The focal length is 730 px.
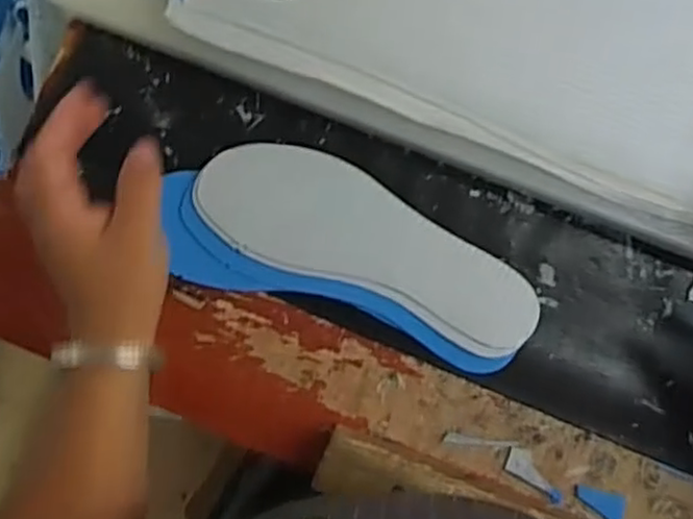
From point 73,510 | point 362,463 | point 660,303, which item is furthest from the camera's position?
point 660,303

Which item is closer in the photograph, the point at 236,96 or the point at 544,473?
the point at 544,473

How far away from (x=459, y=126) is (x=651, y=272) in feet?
0.565

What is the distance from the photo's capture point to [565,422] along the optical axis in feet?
1.632

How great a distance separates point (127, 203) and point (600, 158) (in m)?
0.311

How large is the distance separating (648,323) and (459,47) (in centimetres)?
23.6

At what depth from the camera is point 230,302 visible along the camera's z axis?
0.521 m

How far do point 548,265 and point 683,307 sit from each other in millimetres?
97

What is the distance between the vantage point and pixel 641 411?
1.652 feet

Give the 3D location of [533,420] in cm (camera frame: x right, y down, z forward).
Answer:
(12.8, 11.0, 49.9)

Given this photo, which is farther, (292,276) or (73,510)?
(292,276)

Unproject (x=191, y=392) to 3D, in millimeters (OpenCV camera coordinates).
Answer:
(-110, 94, 513)

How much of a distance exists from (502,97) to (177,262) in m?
0.257

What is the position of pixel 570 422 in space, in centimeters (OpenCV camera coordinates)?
(15.3, 11.2, 49.8)

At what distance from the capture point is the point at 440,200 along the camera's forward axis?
52.9 centimetres

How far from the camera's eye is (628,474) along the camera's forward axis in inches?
19.35

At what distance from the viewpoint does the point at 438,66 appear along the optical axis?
1.658 feet

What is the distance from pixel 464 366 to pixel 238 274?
172 mm

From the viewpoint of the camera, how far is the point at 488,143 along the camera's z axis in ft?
1.643

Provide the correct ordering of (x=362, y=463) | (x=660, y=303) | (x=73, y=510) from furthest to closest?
(x=660, y=303) > (x=362, y=463) > (x=73, y=510)

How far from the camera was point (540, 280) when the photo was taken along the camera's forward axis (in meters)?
0.517

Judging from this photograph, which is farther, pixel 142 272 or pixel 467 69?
pixel 467 69

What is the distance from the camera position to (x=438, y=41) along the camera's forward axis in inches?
20.02
